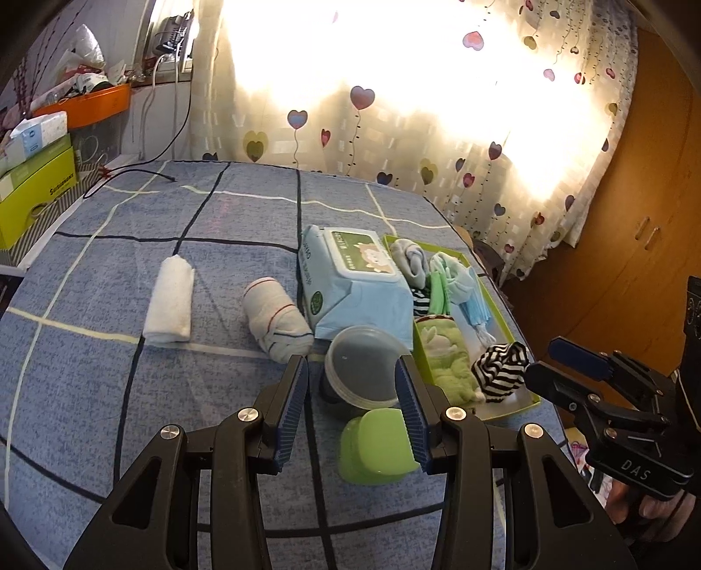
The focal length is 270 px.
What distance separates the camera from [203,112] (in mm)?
413

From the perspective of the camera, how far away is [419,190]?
73.8 cm

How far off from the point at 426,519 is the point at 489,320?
0.278 metres

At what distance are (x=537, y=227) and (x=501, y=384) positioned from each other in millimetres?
828

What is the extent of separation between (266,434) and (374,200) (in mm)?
549

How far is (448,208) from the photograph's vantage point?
0.805m

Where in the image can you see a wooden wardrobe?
(649, 246)

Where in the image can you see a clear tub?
[364, 366]

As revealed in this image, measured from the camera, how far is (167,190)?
0.378 meters

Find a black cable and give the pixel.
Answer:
(136, 169)

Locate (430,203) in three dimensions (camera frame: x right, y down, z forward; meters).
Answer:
(0.204, -0.224, 0.620)

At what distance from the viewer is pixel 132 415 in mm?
150

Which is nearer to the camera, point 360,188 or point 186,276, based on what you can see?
point 186,276

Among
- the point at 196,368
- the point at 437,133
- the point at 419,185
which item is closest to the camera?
the point at 196,368

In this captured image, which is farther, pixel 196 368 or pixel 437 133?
pixel 437 133

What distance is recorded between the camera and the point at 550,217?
74.3cm

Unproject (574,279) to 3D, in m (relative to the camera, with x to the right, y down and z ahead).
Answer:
(0.851, -0.057, 0.747)

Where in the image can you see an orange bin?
(92, 103)

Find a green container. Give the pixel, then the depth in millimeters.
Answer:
(377, 445), 150 millimeters

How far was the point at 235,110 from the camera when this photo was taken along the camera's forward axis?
0.465m

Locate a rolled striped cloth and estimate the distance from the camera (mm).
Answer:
(274, 320), 215 mm

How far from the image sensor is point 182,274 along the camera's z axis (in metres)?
0.245

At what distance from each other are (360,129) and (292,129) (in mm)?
193
